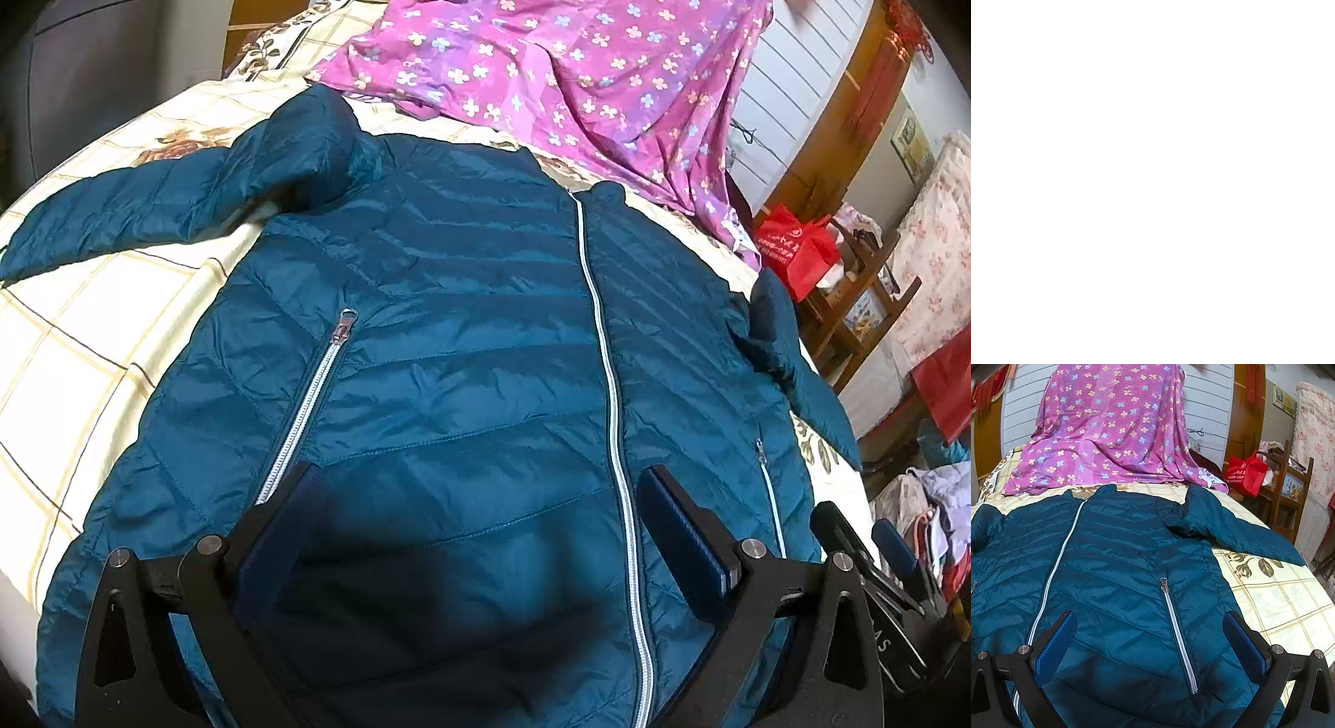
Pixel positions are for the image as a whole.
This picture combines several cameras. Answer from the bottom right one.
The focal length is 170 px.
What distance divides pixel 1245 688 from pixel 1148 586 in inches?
7.33

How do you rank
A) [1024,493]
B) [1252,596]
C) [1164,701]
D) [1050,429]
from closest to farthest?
1. [1164,701]
2. [1252,596]
3. [1024,493]
4. [1050,429]

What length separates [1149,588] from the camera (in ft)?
0.764

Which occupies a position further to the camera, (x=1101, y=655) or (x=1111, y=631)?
(x=1111, y=631)

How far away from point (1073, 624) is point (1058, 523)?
357 millimetres

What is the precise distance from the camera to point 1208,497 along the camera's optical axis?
413 millimetres

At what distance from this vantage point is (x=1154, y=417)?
0.853 m

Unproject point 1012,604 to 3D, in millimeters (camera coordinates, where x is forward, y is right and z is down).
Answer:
(173, -199, 78)

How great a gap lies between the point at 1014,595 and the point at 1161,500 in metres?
0.458

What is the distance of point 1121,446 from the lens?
0.913m

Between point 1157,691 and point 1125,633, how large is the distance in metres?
0.074

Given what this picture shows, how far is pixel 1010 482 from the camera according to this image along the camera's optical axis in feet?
2.085

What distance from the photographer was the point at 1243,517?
0.587 m

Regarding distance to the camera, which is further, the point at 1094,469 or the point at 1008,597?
the point at 1094,469

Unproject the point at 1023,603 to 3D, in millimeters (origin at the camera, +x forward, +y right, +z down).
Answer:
(181, -181, 76)

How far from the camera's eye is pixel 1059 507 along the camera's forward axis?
1.433ft

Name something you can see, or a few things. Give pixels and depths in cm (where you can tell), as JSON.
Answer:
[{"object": "cream checked sheet", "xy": [1286, 602], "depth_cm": 25.4}, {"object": "pocket zipper", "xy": [1177, 630], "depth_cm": 18.5}, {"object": "floral fabric", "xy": [1319, 434]}, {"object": "teal quilted jacket", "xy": [1118, 560], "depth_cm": 27.2}, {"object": "red bag", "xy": [1247, 476], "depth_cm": 99.1}, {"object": "purple flowered cloth", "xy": [1113, 434], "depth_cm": 87.0}]

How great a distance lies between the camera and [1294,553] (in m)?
0.386
